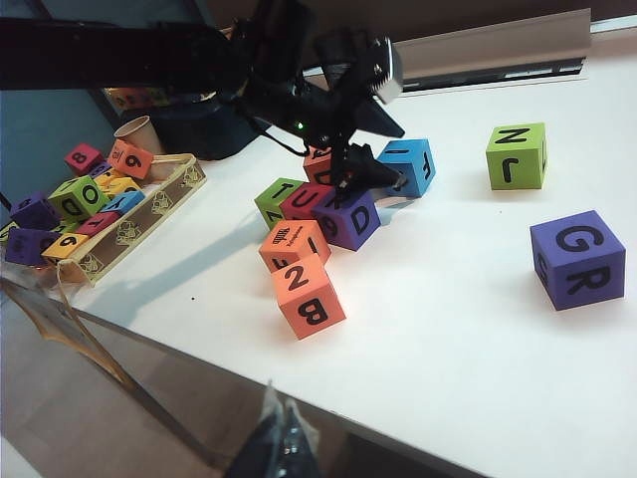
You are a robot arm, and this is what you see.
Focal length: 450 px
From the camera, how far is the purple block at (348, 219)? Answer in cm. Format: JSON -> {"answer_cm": 48.3}
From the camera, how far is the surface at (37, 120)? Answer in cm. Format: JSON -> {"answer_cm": 268.1}
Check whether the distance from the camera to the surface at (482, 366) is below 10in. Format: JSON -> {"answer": false}
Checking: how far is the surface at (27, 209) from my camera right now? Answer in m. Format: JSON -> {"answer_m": 0.735}
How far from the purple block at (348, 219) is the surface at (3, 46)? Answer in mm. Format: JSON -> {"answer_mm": 328}
